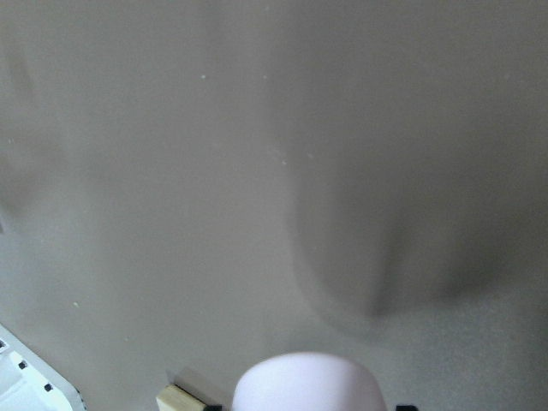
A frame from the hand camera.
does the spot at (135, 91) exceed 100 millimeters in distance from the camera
Yep.
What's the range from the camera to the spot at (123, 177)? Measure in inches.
9.5
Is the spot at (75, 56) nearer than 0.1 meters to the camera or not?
Nope.
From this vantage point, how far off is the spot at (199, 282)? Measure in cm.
25.0
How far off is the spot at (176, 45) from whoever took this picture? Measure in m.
0.175
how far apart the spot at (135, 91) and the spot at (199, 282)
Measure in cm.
11.9
